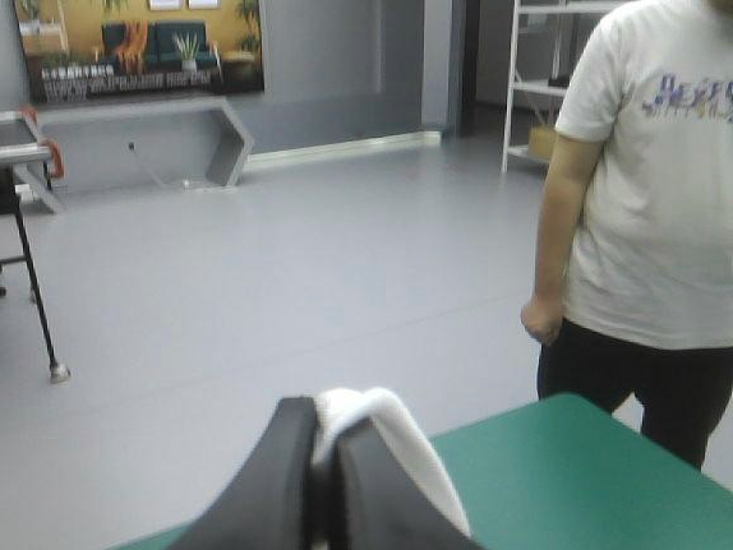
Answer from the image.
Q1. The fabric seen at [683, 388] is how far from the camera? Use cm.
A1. 112.8 centimeters

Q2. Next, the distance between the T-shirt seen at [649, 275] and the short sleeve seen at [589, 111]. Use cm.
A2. 28.2 centimeters

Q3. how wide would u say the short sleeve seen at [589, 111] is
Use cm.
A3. 8.0 centimeters

